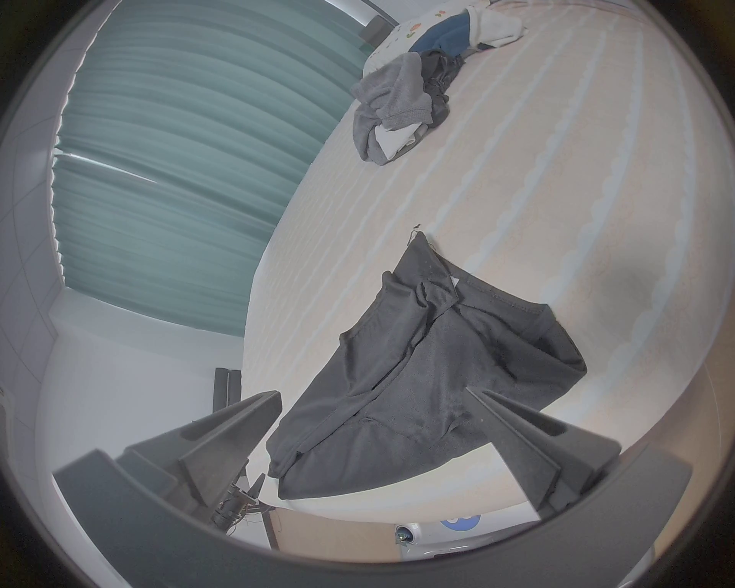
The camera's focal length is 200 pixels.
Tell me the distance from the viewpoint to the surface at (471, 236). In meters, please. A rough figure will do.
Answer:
That's 0.19 meters.
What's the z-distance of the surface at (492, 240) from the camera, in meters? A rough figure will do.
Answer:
Roughly 0.17 meters.
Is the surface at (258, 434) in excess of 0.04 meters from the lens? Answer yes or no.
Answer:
Yes.
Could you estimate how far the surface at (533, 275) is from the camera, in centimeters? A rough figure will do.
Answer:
I'd estimate 14 centimeters.
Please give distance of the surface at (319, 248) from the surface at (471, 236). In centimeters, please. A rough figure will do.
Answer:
Approximately 38 centimeters.
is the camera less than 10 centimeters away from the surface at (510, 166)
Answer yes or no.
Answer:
No.
